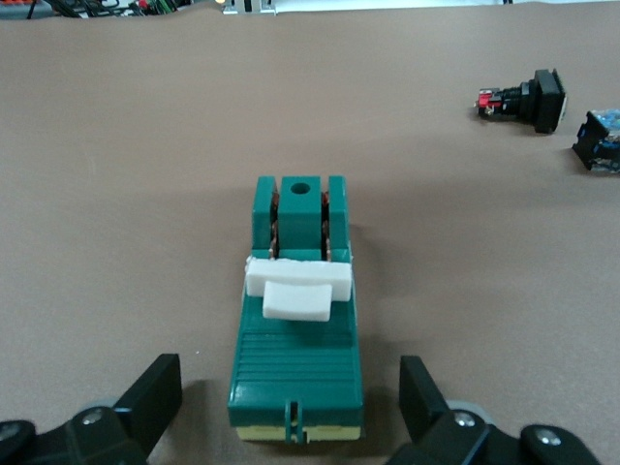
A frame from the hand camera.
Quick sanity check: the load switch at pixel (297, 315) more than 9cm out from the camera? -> Yep.
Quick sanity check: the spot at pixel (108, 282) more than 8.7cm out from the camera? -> Yep.
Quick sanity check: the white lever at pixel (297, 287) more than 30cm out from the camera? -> Nope.
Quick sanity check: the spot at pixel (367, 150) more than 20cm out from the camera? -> Yep.
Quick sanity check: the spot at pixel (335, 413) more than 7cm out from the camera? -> Yep.
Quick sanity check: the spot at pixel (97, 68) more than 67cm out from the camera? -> Nope.
